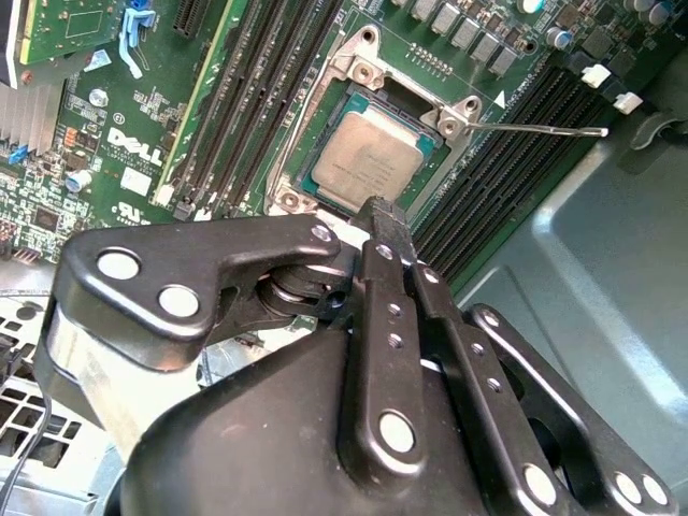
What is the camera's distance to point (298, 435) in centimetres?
6.2

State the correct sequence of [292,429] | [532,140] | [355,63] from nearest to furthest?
1. [292,429]
2. [355,63]
3. [532,140]

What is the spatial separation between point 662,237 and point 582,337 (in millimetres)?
48

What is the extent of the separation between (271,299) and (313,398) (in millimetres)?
44

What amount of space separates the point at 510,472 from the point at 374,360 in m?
0.03

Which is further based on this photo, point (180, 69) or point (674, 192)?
point (180, 69)

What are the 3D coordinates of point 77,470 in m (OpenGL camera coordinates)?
(-0.143, -0.116, -0.227)

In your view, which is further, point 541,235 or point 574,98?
point 541,235

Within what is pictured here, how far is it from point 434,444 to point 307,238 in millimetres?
57

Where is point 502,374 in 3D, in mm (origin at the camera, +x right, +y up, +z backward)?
(34, -25, -90)

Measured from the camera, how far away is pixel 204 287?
7.5cm

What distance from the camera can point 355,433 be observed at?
0.06 m

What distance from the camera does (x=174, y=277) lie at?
2.88 inches

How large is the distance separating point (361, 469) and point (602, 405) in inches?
5.05

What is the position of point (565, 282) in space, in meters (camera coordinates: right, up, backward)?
(0.099, -0.012, -0.188)

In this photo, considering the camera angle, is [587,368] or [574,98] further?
[574,98]

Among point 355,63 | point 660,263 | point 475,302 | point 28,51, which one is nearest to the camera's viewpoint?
point 28,51

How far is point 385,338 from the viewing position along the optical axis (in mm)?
82

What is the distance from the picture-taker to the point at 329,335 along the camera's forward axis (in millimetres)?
85

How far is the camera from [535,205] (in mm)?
222

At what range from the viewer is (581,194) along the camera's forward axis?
8.19 inches

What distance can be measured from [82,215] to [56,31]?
0.12 meters

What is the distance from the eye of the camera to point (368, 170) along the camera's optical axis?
0.663 feet
